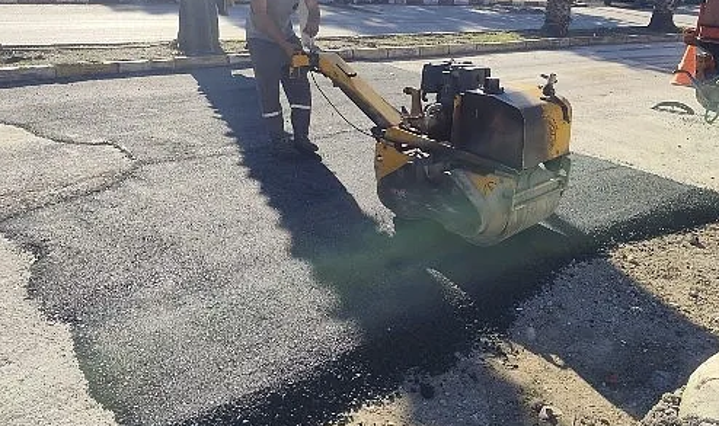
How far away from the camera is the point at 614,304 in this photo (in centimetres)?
395

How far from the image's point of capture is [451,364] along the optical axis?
3.33 metres

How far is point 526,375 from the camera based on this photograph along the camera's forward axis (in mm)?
3284

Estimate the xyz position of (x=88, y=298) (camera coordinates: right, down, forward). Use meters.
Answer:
(-1.41, 0.44, 3.68)

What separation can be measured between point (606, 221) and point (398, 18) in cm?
1381

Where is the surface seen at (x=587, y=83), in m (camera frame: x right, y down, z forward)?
(3.49, -1.99, 10.51)

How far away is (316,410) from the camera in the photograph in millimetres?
2973

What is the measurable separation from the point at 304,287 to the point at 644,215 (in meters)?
2.78

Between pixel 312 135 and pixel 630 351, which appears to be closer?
pixel 630 351

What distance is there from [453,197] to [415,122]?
0.58 metres

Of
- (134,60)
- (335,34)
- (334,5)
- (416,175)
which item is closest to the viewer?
(416,175)

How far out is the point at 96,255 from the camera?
13.6 ft

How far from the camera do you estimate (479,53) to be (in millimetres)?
12863

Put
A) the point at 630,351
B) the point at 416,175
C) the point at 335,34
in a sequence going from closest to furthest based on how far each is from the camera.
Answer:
the point at 630,351 → the point at 416,175 → the point at 335,34

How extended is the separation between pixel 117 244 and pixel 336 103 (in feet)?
13.5

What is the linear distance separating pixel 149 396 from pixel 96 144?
368 centimetres

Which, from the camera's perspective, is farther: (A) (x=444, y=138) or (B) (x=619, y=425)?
(A) (x=444, y=138)

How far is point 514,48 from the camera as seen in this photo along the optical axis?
13639mm

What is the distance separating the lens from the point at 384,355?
3359mm

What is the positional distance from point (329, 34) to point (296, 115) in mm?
8035

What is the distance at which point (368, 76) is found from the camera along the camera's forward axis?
9.83m

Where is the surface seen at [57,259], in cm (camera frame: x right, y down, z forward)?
(-173, 27, 406)
